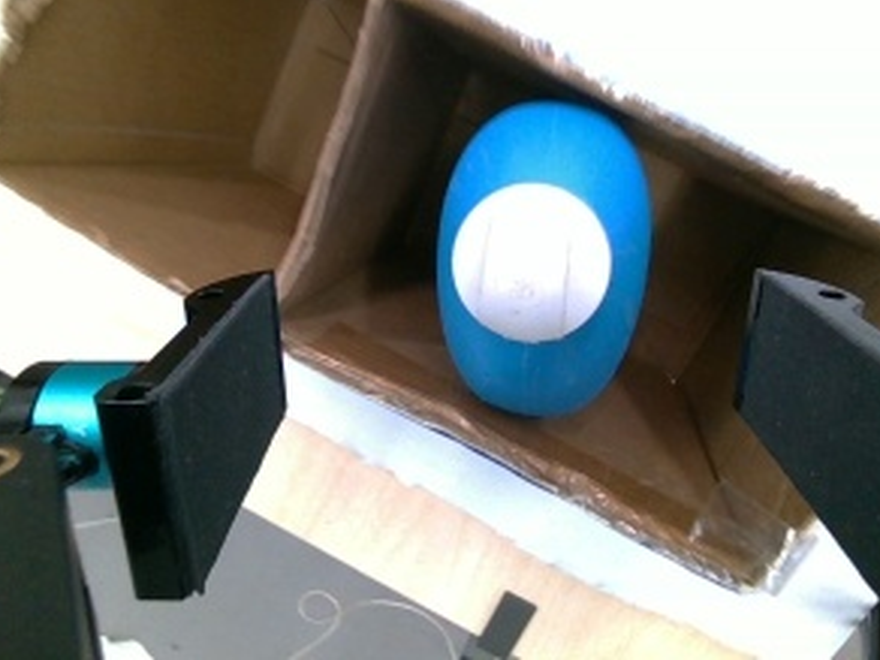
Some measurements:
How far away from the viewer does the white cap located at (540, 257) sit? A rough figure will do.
13cm.
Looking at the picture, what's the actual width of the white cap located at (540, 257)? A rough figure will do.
3cm.
